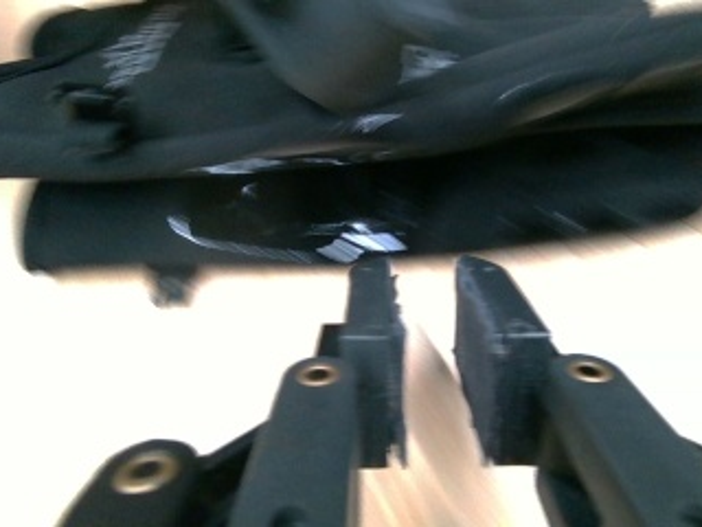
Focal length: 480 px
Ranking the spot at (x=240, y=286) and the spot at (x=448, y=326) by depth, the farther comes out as the spot at (x=240, y=286).
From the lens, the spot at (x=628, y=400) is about 5.9 cm away.
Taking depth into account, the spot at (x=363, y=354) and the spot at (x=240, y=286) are 6.7 cm apart.
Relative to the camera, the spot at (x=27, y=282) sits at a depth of 14.7 cm.
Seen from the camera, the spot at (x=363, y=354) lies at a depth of 7.1 cm.
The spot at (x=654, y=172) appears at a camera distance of 12.5 cm.
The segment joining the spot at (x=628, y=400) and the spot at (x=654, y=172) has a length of 9.2 cm.
